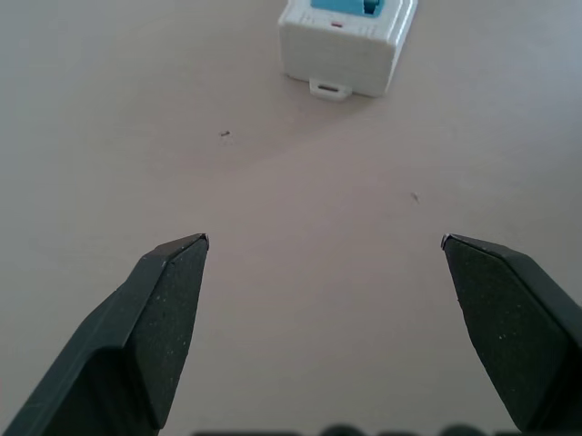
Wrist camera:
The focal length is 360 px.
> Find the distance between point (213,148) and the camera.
18.1 centimetres
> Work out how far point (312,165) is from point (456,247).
9.2 centimetres
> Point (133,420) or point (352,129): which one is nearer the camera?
point (133,420)
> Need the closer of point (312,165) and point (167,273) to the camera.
point (167,273)
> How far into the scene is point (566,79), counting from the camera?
18.4 centimetres
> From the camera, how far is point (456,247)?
9.6 centimetres
